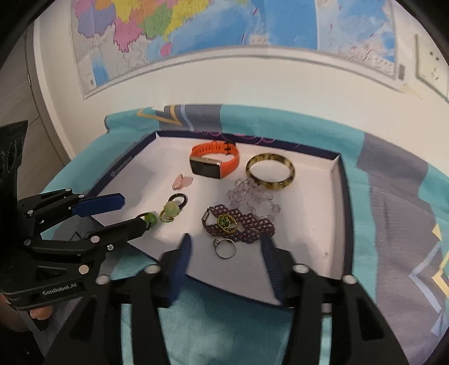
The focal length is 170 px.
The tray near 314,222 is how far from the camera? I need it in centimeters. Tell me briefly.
Close to 15.6 centimeters.
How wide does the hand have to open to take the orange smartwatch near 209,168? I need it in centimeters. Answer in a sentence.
I'd estimate 6.2 centimeters.
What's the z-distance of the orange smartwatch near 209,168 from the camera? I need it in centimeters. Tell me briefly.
20.4 centimeters.
